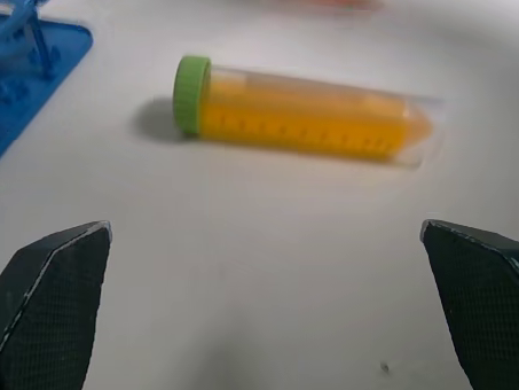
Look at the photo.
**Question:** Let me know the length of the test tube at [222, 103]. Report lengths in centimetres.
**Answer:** ~11.9 cm

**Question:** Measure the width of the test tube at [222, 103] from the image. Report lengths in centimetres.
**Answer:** ~3.1 cm

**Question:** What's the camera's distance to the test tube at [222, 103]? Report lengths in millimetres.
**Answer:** ~195 mm

